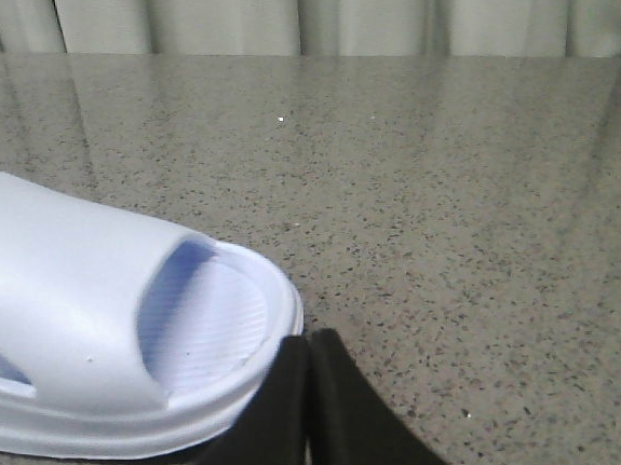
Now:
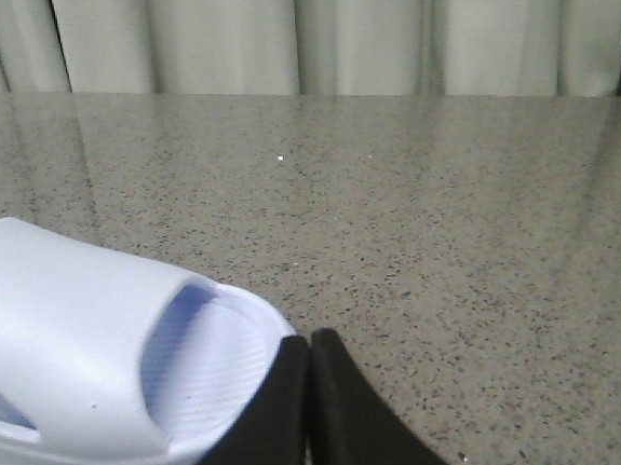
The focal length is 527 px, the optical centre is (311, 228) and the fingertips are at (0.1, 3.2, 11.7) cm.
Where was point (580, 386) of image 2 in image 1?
[586, 344]
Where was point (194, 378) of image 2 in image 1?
[194, 334]
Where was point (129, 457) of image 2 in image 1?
[127, 412]
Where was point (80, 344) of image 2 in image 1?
[75, 300]
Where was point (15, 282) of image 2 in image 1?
[7, 236]
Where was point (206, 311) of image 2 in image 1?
[206, 269]
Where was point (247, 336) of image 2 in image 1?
[248, 293]
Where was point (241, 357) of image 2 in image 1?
[241, 314]
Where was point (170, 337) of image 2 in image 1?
[168, 294]
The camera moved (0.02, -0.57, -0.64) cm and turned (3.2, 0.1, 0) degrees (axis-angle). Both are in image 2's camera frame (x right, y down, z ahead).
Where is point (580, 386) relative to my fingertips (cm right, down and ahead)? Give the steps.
In image 1: (586, 344)
Lens distortion: small, but the point shifts too little to triangulate reliably
Depth by eye: about 20.7 cm
Right of the camera = (x - centre x) * depth / focal length = (580 - 311) * 20.7 / 527 = 10.6 cm
Down from the camera = (y - centre y) * depth / focal length = (386 - 228) * 20.7 / 527 = 6.2 cm
Offset = (right, down, depth) - fingertips = (10.6, 6.2, 20.7) - (0.1, 3.2, 11.7) = (10.5, 3.0, 9.0) cm
Between the fingers? no
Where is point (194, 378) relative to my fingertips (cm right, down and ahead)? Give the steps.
In image 1: (194, 334)
Lens distortion: small, but the point shifts too little to triangulate reliably
Depth by eye: about 18.4 cm
Right of the camera = (x - centre x) * depth / focal length = (194 - 311) * 18.4 / 527 = -4.1 cm
Down from the camera = (y - centre y) * depth / focal length = (378 - 228) * 18.4 / 527 = 5.2 cm
Offset = (right, down, depth) - fingertips = (-4.1, 5.2, 18.4) - (0.1, 3.2, 11.7) = (-4.2, 2.0, 6.7) cm
Between the fingers? no
